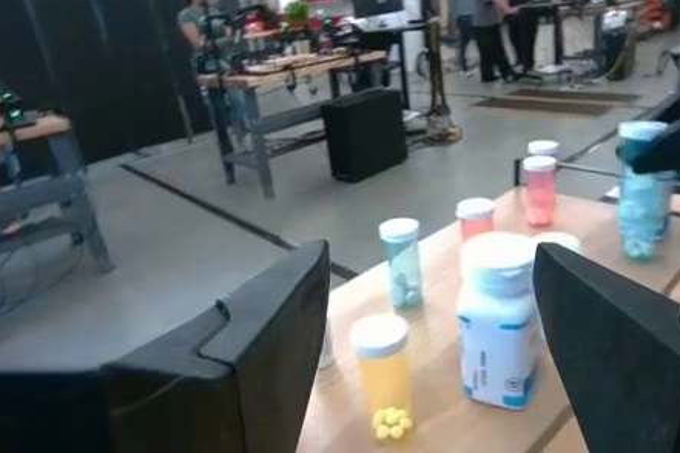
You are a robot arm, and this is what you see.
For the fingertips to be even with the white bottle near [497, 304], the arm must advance 11.1 cm.
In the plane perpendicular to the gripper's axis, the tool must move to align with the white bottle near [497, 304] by 3.9 cm right and 8.4 cm down.
